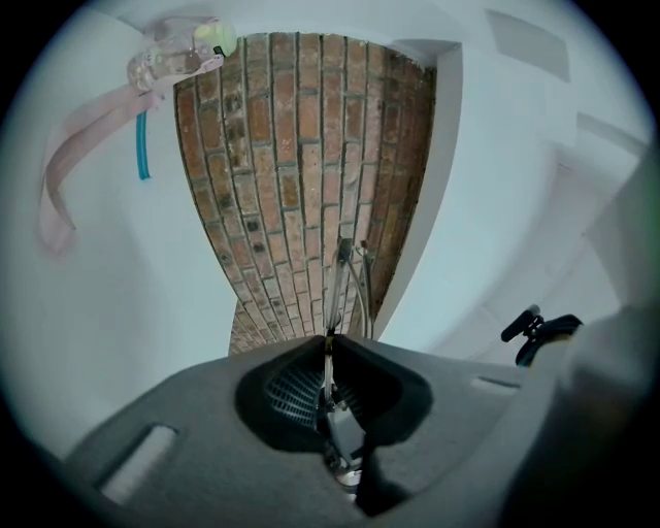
Query: Please compute the straight-line distance between pixel 261,163 and pixel 422,186. (Unit: centimetres) Answer in a sentence.
Result: The distance of pixel 261,163 from pixel 422,186 is about 47.6 cm.
Query: Estimate the camera's range to pixel 444,159. (Unit: centimetres) Answer in a sentence.
Result: The distance between the camera and pixel 444,159 comes out to 32.2 cm.
Query: Please report the distance between the lens and pixel 423,298. (Unit: centimetres) Answer in a sentence.
Result: Seen from the camera, pixel 423,298 lies at a depth of 68.7 cm.
Query: What's the distance from my viewpoint to pixel 392,221? (Unit: centimetres) Answer in a sentence.
Result: Pixel 392,221 appears at a camera distance of 55.8 cm.
Query: Does pixel 365,359 appear deeper in the image than pixel 422,186? Yes or no?
Result: no
Query: Pixel 261,163 further away than pixel 320,248? Yes or no?
Result: no
Query: How far are pixel 444,159 and pixel 365,359 from each other? (Unit: centimetres) Answer in a sentence.
Result: The direct distance between pixel 444,159 and pixel 365,359 works out to 50.5 cm.
